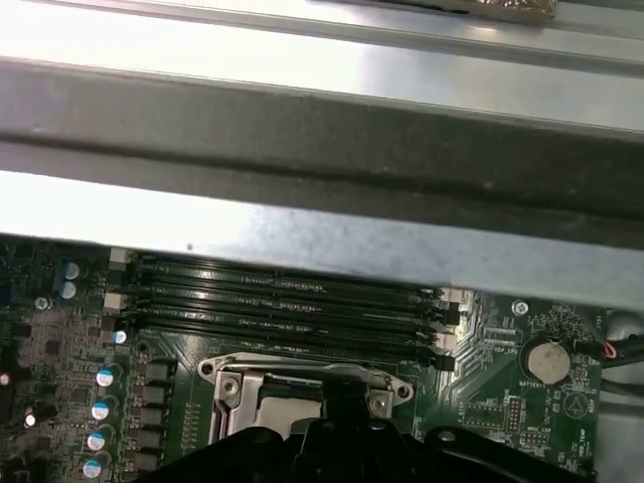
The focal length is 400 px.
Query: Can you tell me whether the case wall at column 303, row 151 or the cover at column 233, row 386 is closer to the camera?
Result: I'd say the case wall.
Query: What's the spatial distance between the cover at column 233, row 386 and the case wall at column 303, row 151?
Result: Close to 163 millimeters.
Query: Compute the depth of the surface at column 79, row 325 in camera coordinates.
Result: The depth is 189 millimeters.
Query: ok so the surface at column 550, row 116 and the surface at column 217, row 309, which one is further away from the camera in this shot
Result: The surface at column 550, row 116.
